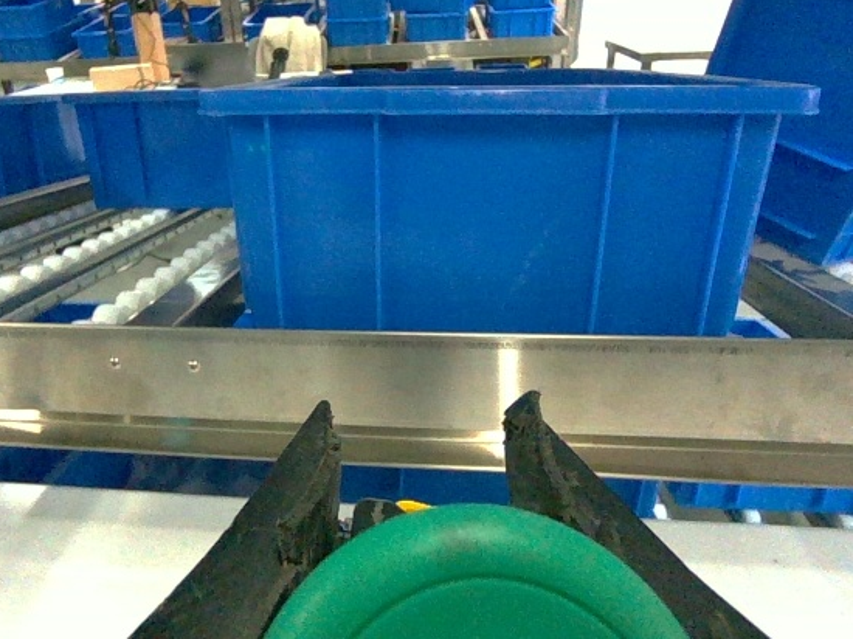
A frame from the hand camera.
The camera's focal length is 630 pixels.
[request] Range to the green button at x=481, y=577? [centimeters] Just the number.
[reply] 6.6
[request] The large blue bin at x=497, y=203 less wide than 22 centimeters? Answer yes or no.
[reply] Yes.
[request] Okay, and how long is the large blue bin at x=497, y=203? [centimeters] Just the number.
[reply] 31.7
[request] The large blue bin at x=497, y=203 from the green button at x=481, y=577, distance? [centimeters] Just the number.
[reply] 32.4
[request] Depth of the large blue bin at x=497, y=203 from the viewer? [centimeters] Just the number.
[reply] 37.3
